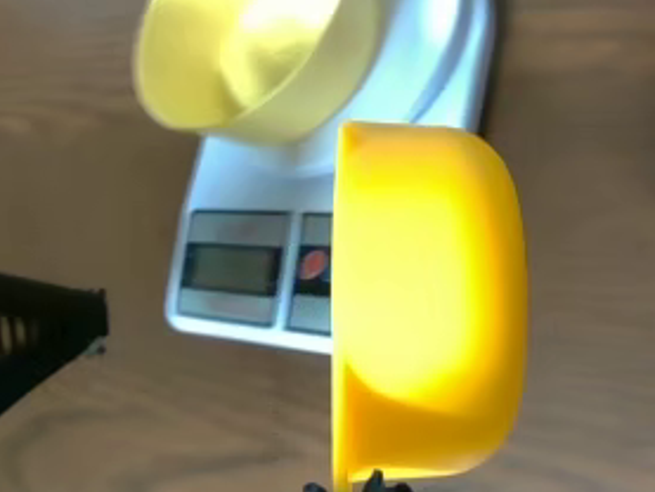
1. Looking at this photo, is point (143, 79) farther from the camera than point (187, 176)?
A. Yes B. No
B
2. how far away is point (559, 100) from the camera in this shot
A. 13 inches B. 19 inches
A
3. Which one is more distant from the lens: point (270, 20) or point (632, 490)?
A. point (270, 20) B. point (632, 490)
A
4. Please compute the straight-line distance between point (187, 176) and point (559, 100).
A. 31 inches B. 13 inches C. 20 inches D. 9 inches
D
